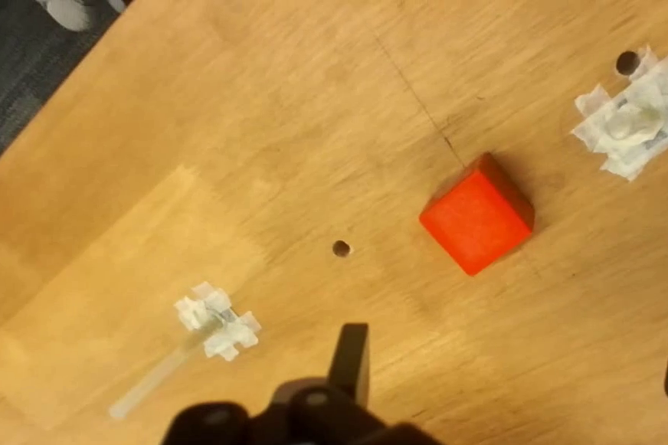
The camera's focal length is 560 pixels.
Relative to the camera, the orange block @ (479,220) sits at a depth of 24cm.
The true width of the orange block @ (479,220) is 4cm.
